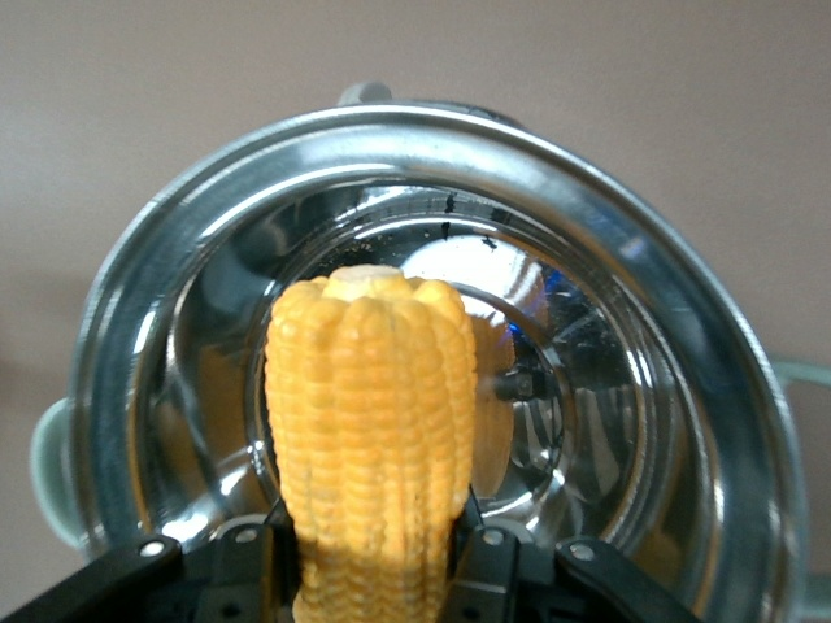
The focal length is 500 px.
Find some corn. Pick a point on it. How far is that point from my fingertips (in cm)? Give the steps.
Where the fingertips would meet: pixel (385, 496), depth ~ 16.4 cm
Corn: pixel (370, 415), depth ~ 11.2 cm
Ahead = object depth - fingertip depth = 11.2 - 16.4 = -5.2 cm
Right of the fingertips ~ 0.0 cm
Down from the fingertips ~ -3.7 cm
Distance = sqrt(ahead**2 + right**2 + down**2) = sqrt((-5.2)**2 + 0.0**2 + (-3.7)**2) = 6.4 cm
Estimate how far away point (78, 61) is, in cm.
33.7
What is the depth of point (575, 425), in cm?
22.6
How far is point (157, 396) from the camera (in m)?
0.19
